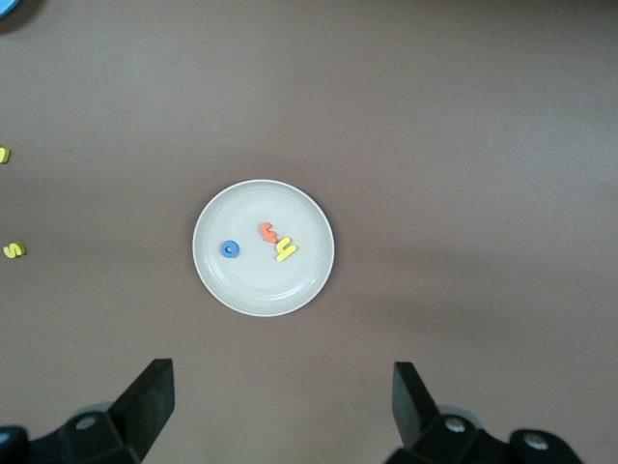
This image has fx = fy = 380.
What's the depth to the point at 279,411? 605 mm
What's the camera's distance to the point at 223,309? 570 mm
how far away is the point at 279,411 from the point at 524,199 496 mm
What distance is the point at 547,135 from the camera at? 511 mm
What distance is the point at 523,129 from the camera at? 510 mm
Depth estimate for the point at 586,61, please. 491 mm
